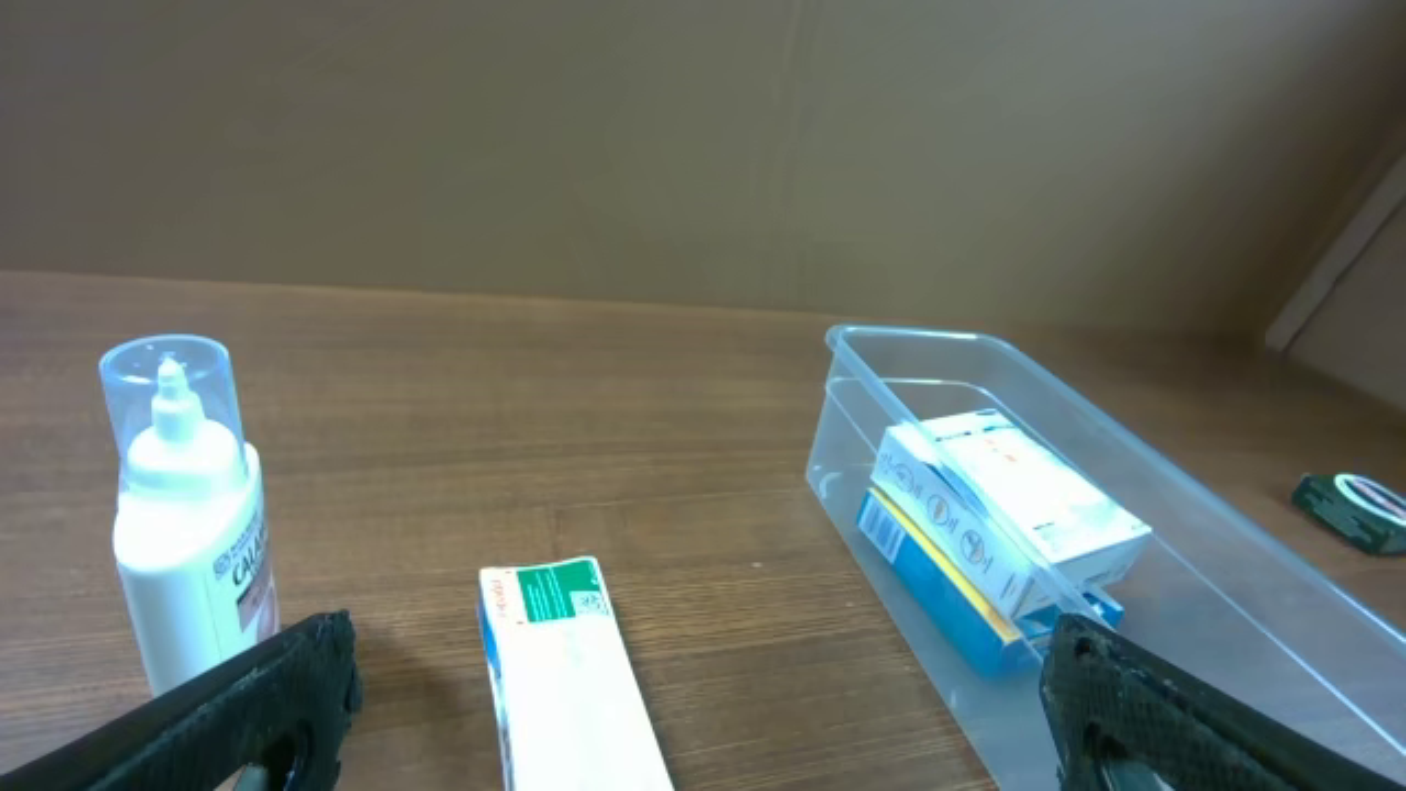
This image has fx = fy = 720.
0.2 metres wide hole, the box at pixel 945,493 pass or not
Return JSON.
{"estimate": true}

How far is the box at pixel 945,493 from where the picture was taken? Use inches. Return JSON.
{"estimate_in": 13.1}

